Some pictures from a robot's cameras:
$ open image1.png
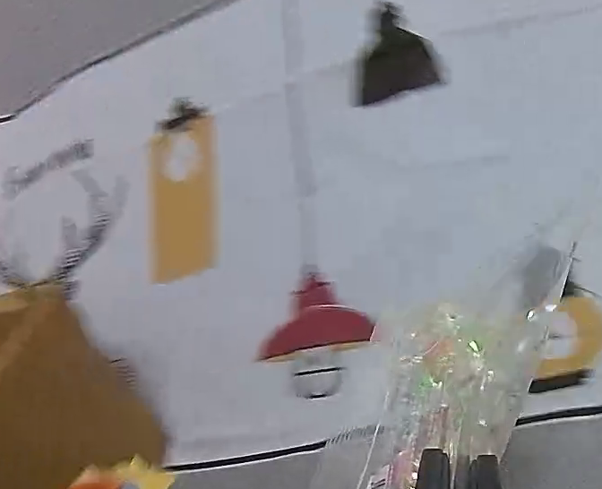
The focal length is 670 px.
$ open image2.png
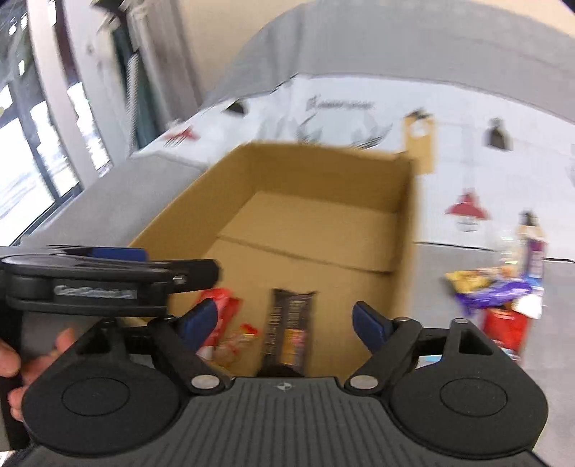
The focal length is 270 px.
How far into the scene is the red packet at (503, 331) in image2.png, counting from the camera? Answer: Measured from the camera, the red packet at (503, 331) in image2.png is 23.7cm away.
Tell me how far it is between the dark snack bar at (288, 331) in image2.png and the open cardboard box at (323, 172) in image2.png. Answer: Taking depth into account, the dark snack bar at (288, 331) in image2.png and the open cardboard box at (323, 172) in image2.png are 25.0cm apart.
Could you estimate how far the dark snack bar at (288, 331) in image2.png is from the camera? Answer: The dark snack bar at (288, 331) in image2.png has a depth from the camera of 26.3cm.
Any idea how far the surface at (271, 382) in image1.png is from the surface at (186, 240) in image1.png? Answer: The surface at (271, 382) in image1.png and the surface at (186, 240) in image1.png sit about 12.0cm from each other.
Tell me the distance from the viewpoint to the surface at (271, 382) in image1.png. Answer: The surface at (271, 382) in image1.png lies at roughly 39.0cm from the camera.
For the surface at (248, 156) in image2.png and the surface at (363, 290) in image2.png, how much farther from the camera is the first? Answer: The surface at (248, 156) in image2.png sits deeper in the scene than the surface at (363, 290) in image2.png, by 12.9cm.
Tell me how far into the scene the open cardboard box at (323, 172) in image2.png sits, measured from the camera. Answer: Along the camera's viewing axis, the open cardboard box at (323, 172) in image2.png is 40.4cm out.
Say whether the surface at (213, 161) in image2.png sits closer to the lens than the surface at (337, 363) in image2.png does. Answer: no
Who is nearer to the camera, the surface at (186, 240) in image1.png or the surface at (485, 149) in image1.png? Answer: Between the surface at (186, 240) in image1.png and the surface at (485, 149) in image1.png, the one closer to the camera is the surface at (485, 149) in image1.png.
